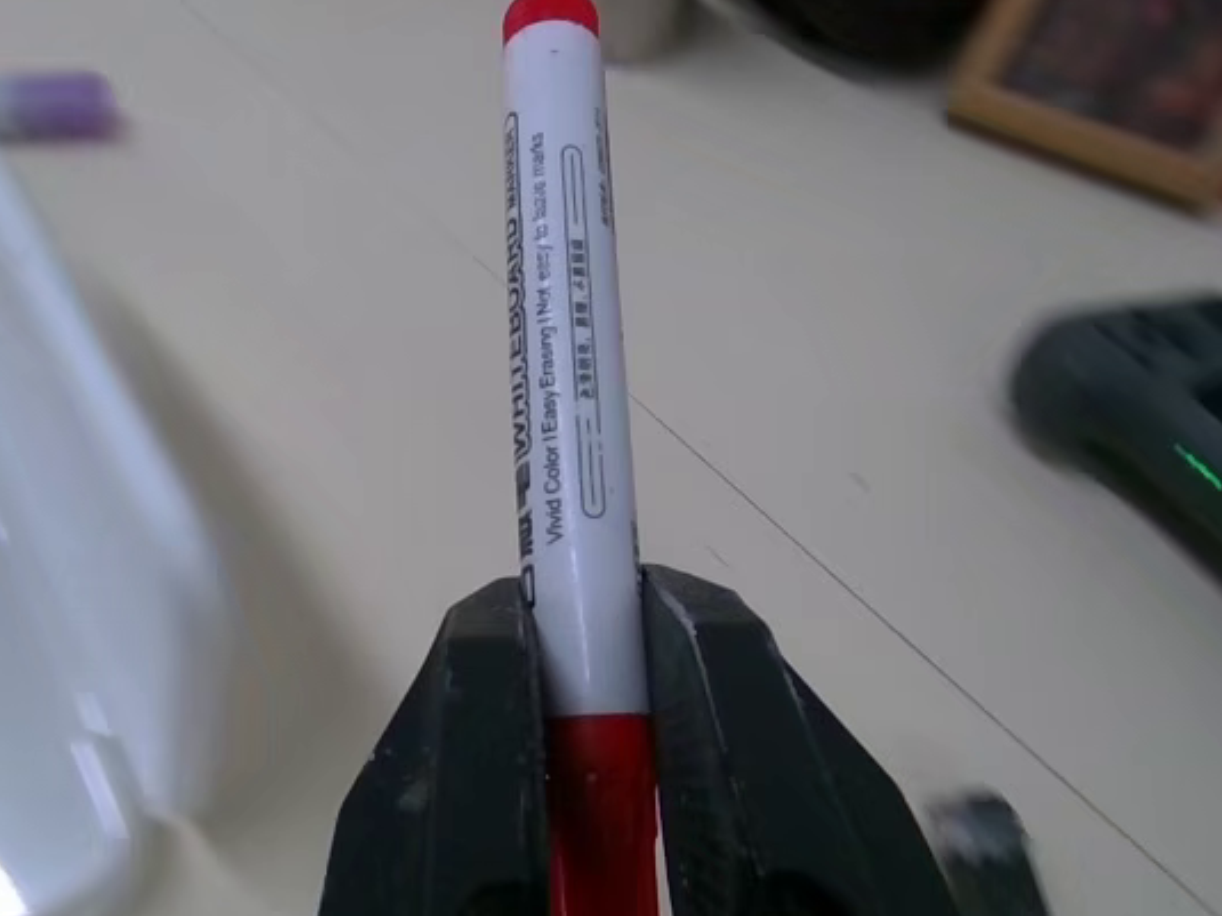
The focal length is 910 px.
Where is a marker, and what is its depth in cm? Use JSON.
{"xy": [567, 362], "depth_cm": 9.9}
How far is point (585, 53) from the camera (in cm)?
11.2
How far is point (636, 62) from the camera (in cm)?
44.5
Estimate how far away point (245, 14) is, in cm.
44.8
